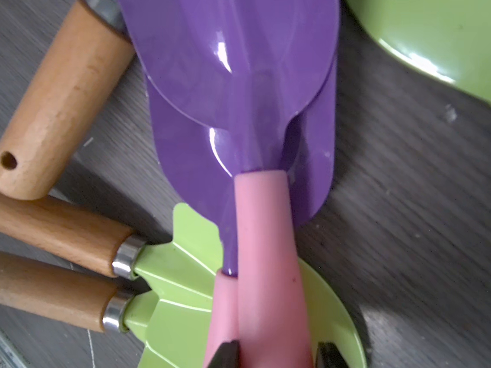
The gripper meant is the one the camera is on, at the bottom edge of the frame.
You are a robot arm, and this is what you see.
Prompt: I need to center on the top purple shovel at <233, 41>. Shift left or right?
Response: Left

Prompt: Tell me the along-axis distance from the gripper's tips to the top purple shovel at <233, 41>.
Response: About 35 millimeters

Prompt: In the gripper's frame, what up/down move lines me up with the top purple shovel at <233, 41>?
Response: Up 86 millimeters

